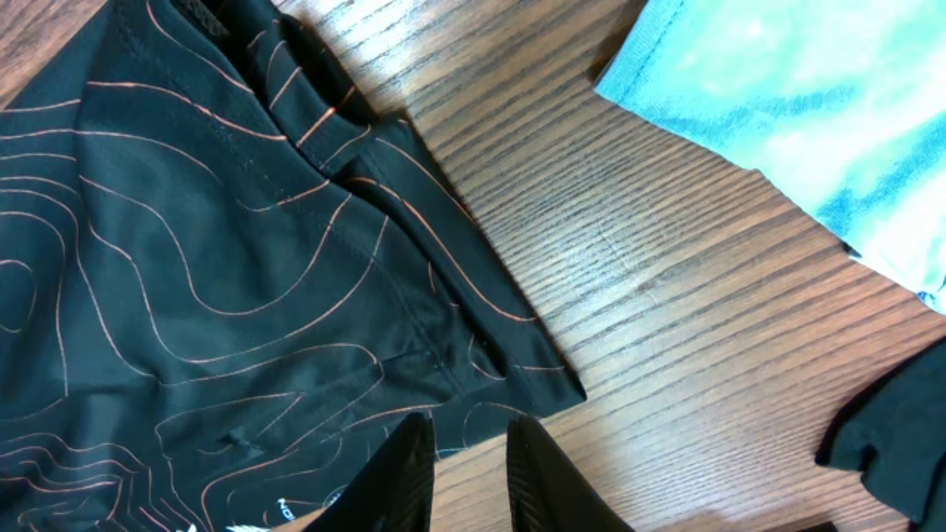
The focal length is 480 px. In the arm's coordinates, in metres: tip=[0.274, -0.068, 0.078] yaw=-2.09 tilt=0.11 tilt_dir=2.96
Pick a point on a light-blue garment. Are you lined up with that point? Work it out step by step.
Light-blue garment: at (795, 83)
Going straight down, the gripper lands at: (461, 240)
Error right in the image ≈ 0.098 m
Error up in the image ≈ 0.054 m
Image right, in the arm's axes = (cos(yaw), sin(yaw)) = (cos(-2.09), sin(-2.09)) = (-0.496, -0.868)
Image up, in the arm's axes = (-sin(yaw), cos(yaw)) = (0.868, -0.496)
Move = error right × image right + error up × image up = 0.098 × (-0.496, -0.868) + 0.054 × (0.868, -0.496) = (-0.002, -0.112) m
Target = tip + move = (0.274, -0.068) + (-0.002, -0.112) = (0.272, -0.180) m
Distance to move = √((-0.002)² + (-0.112)²) = 0.112 m
Lined up (within 0.02 m)? 0.112 ≥ 0.02, so no
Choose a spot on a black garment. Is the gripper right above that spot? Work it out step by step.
Black garment: at (277, 303)
Going straight down, the gripper lands at: (461, 240)
Error right in the image ≈ -0.070 m
Error up in the image ≈ -0.025 m
Image right, in the arm's axes = (cos(yaw), sin(yaw)) = (cos(-2.09), sin(-2.09)) = (-0.496, -0.868)
Image up, in the arm's axes = (-sin(yaw), cos(yaw)) = (0.868, -0.496)
Move = error right × image right + error up × image up = -0.070 × (-0.496, -0.868) + (-0.025) × (0.868, -0.496) = (0.013, 0.073) m
Target = tip + move = (0.274, -0.068) + (0.013, 0.073) = (0.287, 0.005) m
Distance to move = √(0.013² + 0.073²) = 0.074 m
Lined up (within 0.02 m)? 0.074 ≥ 0.02, so no
